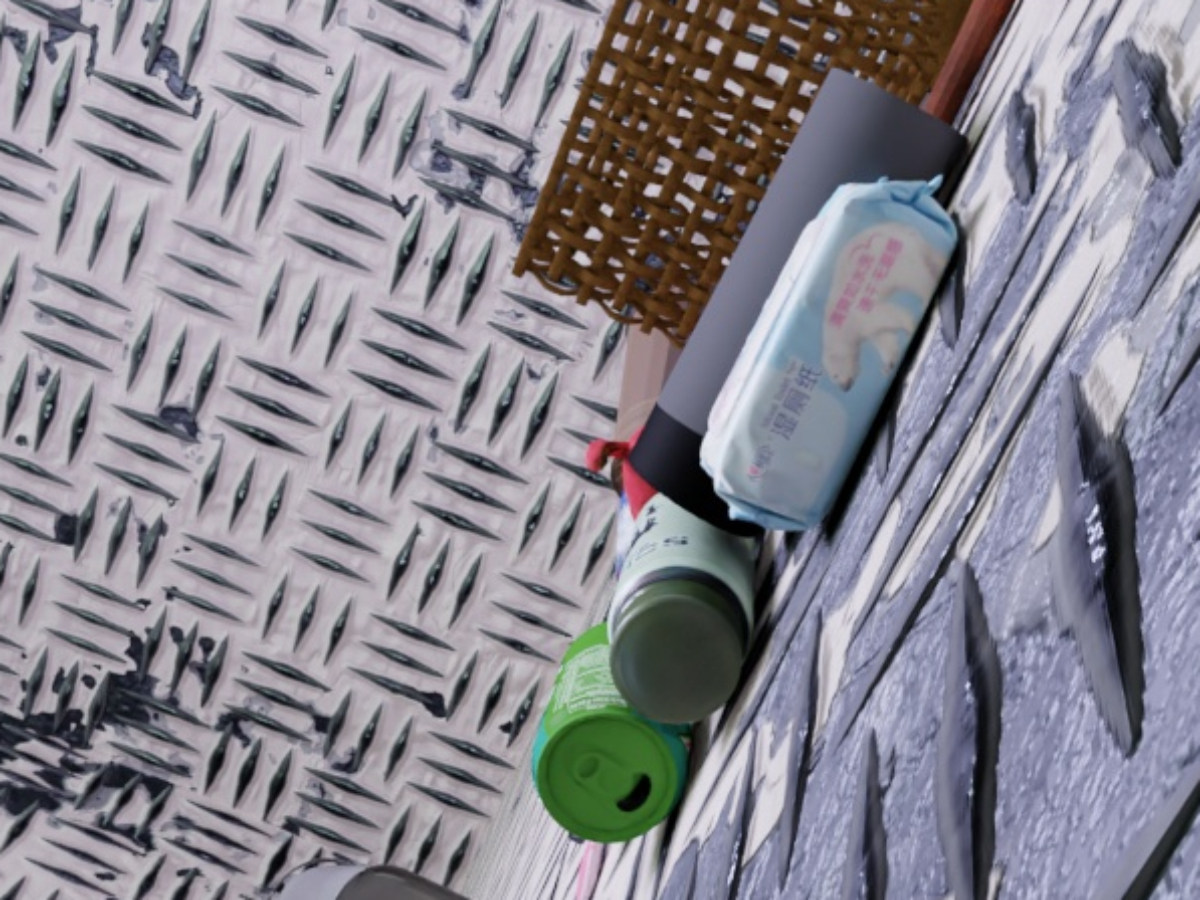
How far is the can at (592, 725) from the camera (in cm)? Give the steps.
Edge pixels: (606, 624), (606, 844)
True span across the line of sight ≈ 12.2 cm
Span in pixels = 844 - 624 = 220 px
Focal length ≈ 1840 px
Depth = focal length · true span / span in pixels = 1840 · 12.2 / 220 = 102.0 cm
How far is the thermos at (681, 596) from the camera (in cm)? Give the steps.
Edge pixels: (702, 519), (655, 721)
True span across the line of sight ≈ 11.3 cm
Span in pixels = √((702 - 655)² + (721 - 519)²) = 207 px
Depth = focal length · true span / span in pixels = 1840 · 11.3 / 207 = 100.4 cm
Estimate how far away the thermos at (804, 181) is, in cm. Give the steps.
Edge pixels: (902, 101), (683, 509)
True span across the line of sight ≈ 24.9 cm
Span in pixels = √((902 - 683)² + (509 - 101)²) = 463 px
Depth = focal length · true span / span in pixels = 1840 · 24.9 / 463 = 99.0 cm
